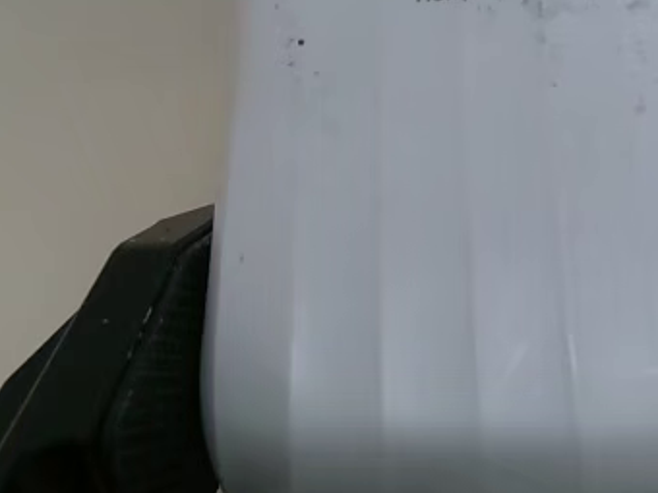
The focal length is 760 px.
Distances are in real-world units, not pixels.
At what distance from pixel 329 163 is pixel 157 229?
0.079ft

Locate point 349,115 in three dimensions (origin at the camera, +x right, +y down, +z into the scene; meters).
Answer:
(0.002, -0.013, 0.072)

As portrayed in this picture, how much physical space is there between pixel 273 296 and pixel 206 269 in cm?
1.4

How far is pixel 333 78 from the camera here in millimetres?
74

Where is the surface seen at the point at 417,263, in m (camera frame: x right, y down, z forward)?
(0.008, 0.001, 0.069)

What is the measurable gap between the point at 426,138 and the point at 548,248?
0.051 ft

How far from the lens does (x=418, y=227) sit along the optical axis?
0.07 meters

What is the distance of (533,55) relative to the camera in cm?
7.1

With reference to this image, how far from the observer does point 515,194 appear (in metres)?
0.07

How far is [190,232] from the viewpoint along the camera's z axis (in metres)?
0.08

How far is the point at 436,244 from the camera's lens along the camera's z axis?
6.9 cm

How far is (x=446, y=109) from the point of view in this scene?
70 mm

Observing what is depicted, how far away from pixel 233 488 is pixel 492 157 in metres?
0.04

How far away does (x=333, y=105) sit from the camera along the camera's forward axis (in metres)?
0.07

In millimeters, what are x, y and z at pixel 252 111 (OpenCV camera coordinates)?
(-8, -14, 79)

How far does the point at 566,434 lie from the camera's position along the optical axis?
6.0 centimetres

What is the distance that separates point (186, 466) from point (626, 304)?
42 millimetres
